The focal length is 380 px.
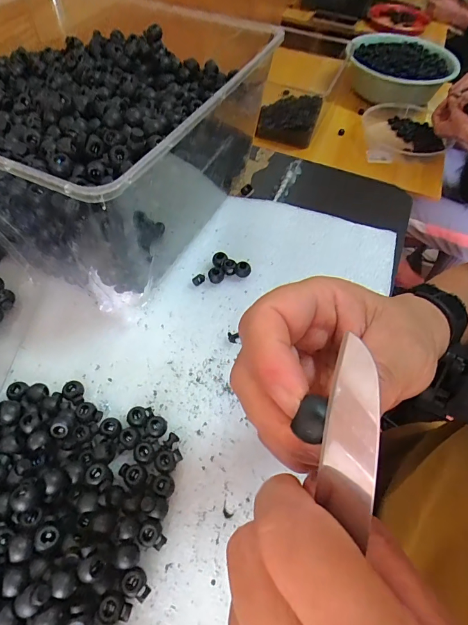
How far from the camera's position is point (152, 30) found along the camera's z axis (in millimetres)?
409

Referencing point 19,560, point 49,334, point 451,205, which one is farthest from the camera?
point 451,205

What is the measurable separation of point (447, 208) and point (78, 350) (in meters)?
0.914

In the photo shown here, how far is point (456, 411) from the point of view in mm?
213

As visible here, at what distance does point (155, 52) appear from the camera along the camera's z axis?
410 millimetres

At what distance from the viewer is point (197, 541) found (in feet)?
0.815

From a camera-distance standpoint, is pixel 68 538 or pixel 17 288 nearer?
pixel 68 538

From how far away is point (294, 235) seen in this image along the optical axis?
403 millimetres

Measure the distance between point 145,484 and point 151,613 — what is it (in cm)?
7.1

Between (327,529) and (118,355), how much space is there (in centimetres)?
24.6

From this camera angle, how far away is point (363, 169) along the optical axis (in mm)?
932

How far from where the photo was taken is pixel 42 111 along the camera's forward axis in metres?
0.307

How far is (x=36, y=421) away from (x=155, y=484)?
0.095 m

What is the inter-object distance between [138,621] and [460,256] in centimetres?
111.7

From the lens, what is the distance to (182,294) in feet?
1.182

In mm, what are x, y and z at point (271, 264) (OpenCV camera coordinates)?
(38, -49, 383)

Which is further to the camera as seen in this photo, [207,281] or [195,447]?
[207,281]

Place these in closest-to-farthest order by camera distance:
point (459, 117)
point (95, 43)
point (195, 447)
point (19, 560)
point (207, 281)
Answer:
1. point (19, 560)
2. point (195, 447)
3. point (207, 281)
4. point (95, 43)
5. point (459, 117)

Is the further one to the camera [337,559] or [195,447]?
[195,447]

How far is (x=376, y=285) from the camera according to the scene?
1.242 feet

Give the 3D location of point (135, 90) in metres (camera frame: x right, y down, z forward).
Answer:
(-0.087, -0.195, 0.332)

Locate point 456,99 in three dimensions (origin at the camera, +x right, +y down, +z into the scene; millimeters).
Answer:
(476, -456, 808)

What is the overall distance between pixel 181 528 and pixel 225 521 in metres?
0.030
